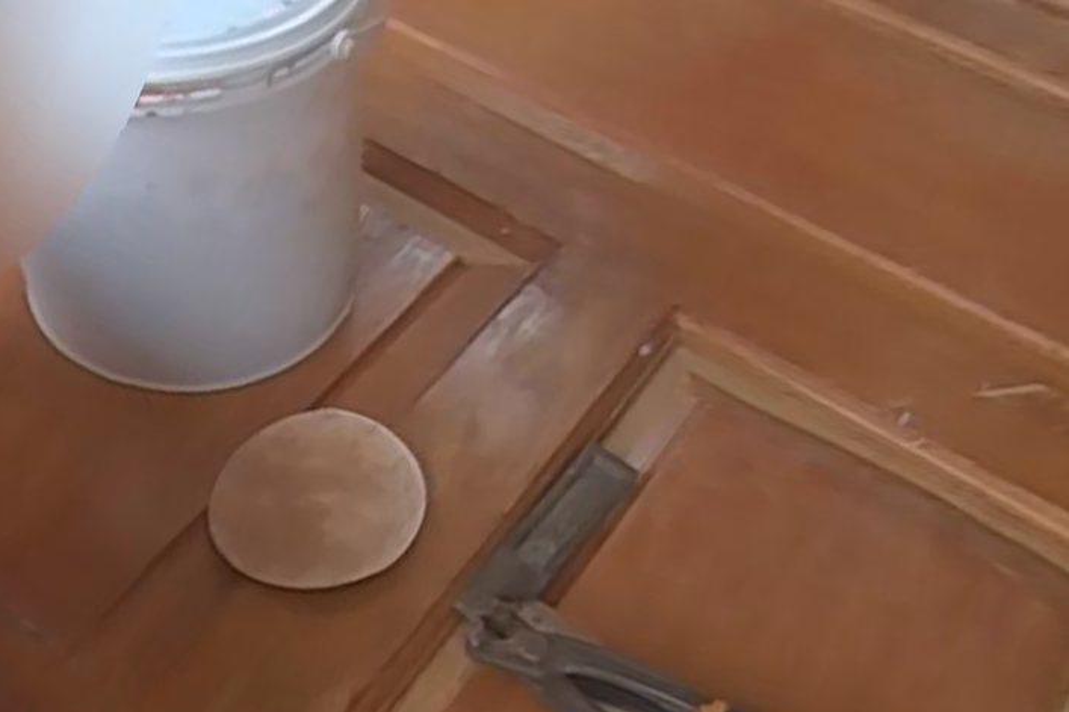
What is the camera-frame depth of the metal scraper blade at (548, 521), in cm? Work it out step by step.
Opposite edges: (616, 457), (475, 615)
Real size parallel to the image plane ≈ 9.7 cm
Size in the image = √((616 - 475)² + (615 - 457)²) = 212 px
Focal length ≈ 1170 px
Depth = focal length × real size / size in the image = 1170 × 9.7 / 212 = 53.5 cm
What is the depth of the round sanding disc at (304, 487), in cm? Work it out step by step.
Opposite edges: (208, 498), (427, 498)
Real size parallel to the image plane ≈ 9.9 cm
Size in the image = 427 - 208 = 219 px
Depth = focal length × real size / size in the image = 1170 × 9.9 / 219 = 52.9 cm
